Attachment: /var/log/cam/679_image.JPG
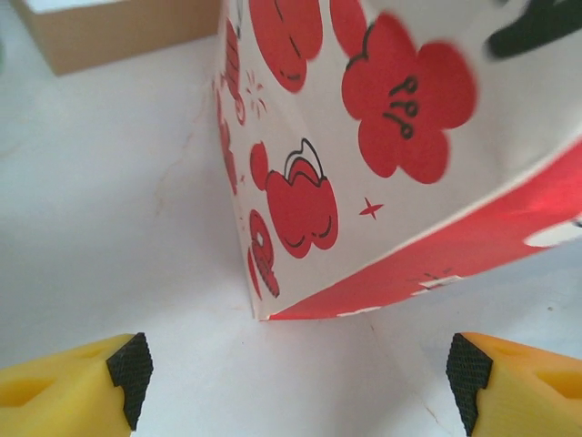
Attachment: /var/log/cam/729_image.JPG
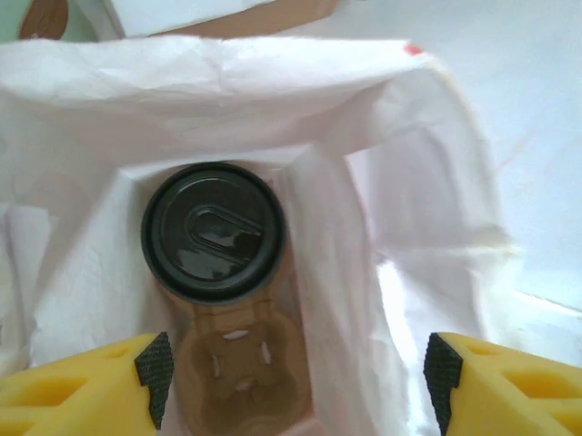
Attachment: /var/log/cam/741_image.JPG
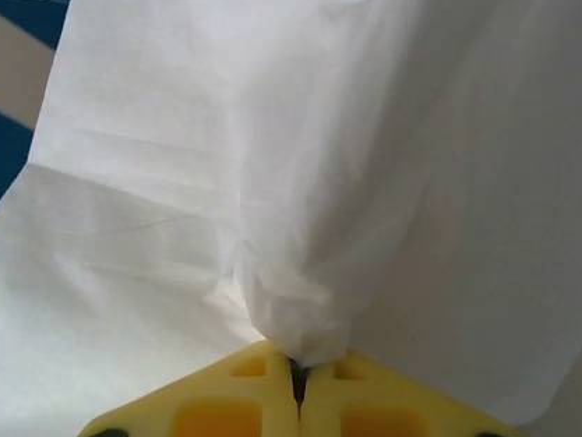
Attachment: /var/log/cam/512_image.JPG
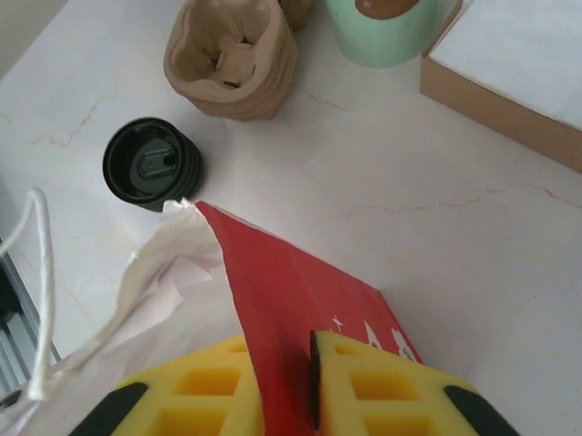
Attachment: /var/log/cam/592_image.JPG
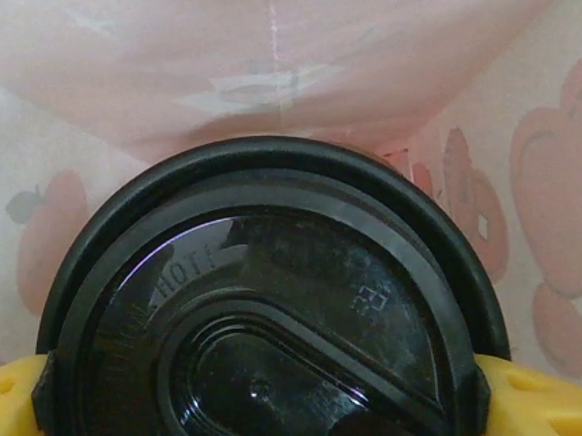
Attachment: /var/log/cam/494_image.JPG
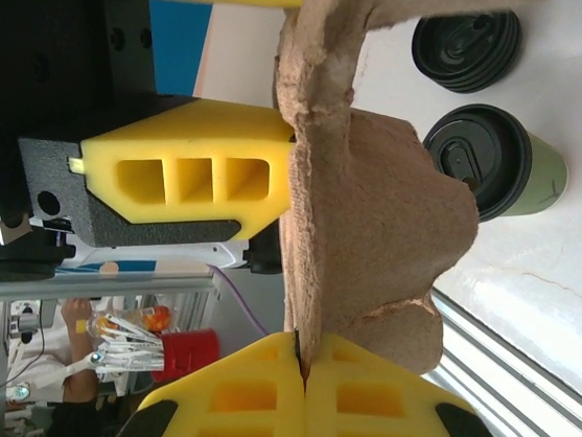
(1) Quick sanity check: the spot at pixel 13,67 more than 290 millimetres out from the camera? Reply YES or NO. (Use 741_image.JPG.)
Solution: YES
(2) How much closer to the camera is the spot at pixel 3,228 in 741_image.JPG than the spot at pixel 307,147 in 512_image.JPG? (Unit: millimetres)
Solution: 247 millimetres
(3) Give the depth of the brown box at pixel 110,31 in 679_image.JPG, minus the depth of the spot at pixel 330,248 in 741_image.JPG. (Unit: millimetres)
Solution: 190 millimetres
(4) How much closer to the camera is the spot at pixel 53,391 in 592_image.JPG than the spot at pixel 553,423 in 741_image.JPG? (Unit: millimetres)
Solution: 402 millimetres
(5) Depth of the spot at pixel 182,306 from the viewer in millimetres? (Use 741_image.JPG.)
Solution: 106 millimetres
